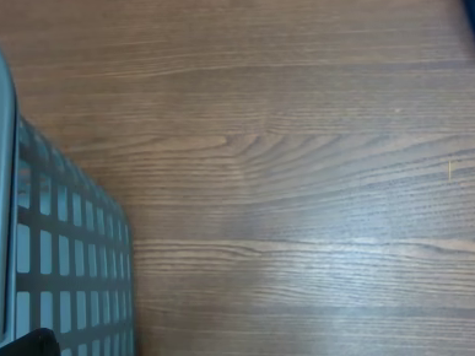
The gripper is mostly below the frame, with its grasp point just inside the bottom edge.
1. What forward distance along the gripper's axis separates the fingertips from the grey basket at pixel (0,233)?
approximately 7.4 cm
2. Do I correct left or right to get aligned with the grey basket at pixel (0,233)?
left
